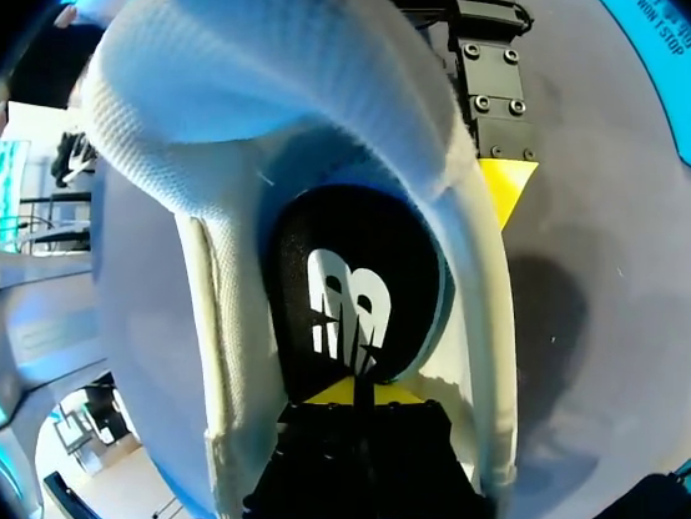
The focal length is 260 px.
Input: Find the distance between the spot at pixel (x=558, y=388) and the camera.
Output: 102 mm
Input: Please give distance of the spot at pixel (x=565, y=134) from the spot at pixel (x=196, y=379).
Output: 308 mm
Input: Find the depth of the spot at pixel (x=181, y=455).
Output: 209 mm
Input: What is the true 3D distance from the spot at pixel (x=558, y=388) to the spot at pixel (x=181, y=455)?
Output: 388 mm
